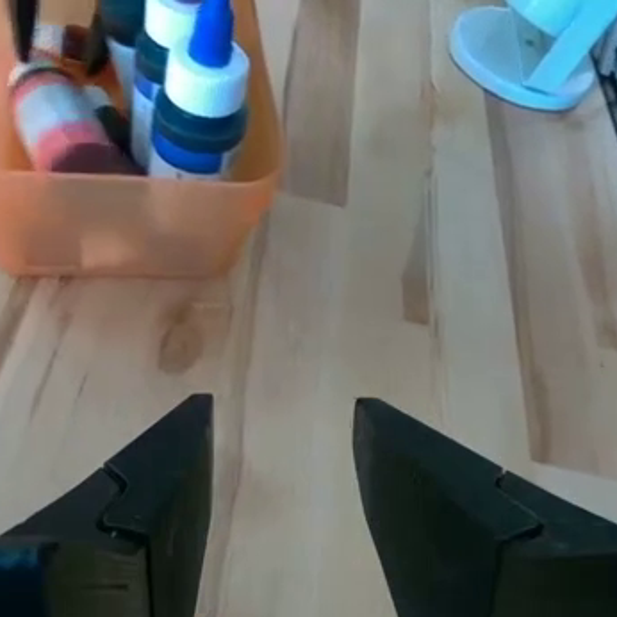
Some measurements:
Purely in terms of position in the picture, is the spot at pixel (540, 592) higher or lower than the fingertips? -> lower
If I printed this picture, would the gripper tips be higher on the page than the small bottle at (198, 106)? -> no
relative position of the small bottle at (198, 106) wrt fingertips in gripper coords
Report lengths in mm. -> left 26 mm, up 59 mm, forward 130 mm
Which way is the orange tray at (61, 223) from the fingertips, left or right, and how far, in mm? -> left 77 mm
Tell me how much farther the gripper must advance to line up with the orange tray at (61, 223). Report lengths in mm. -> 117 mm
